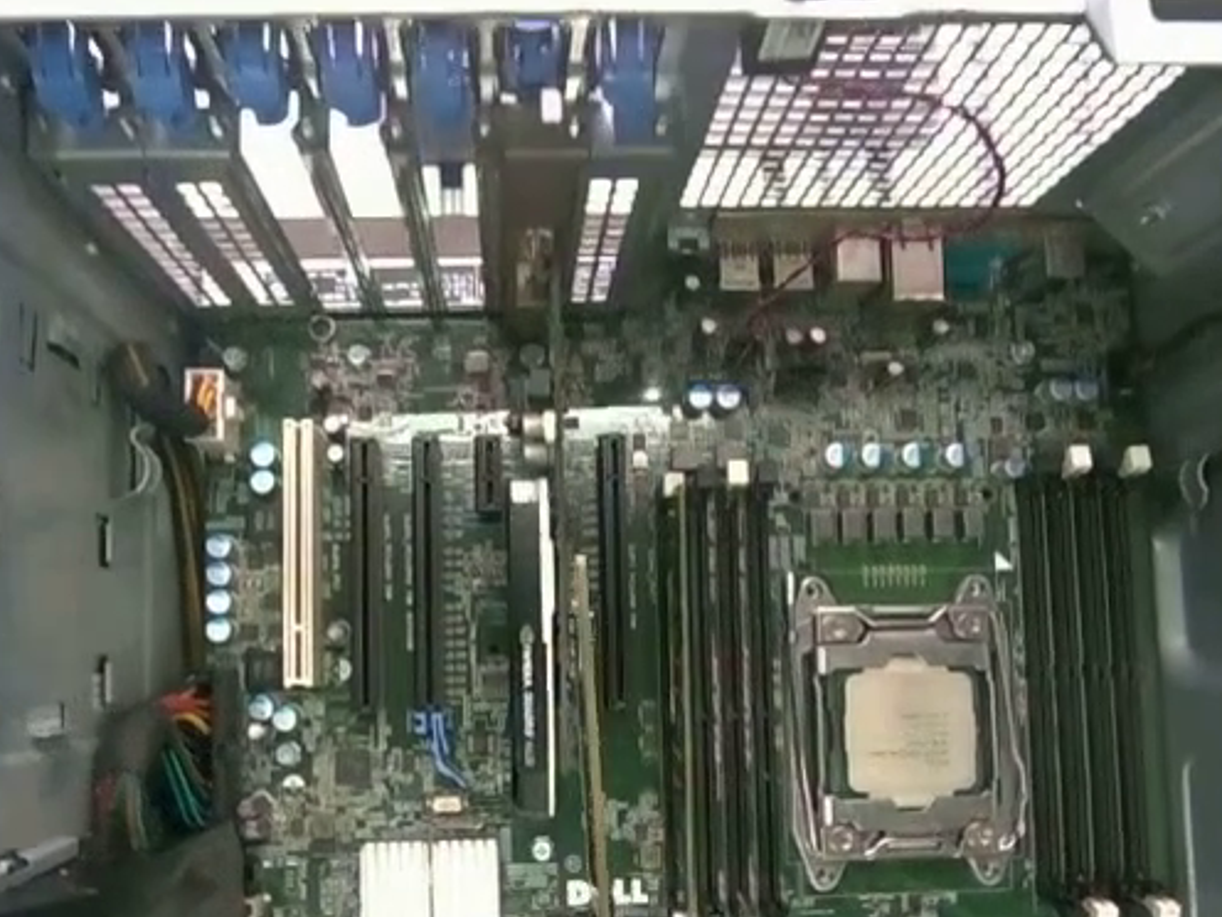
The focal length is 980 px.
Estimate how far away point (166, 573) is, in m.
0.31
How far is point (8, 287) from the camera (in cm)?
21.4
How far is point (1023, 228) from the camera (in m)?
0.31
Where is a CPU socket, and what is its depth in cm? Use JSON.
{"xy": [907, 767], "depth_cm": 31.8}
